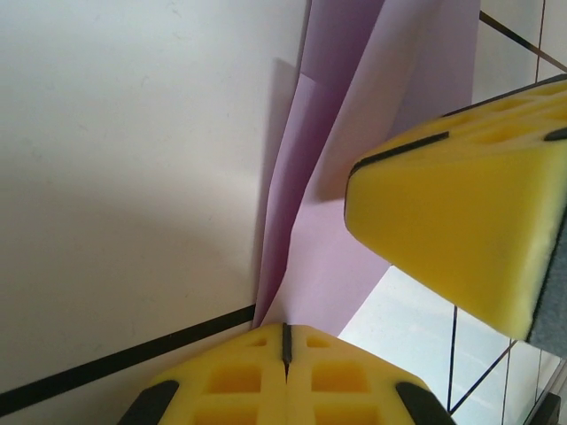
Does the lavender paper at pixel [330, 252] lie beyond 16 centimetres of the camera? no
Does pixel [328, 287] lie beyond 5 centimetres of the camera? yes
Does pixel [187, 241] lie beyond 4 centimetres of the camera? yes
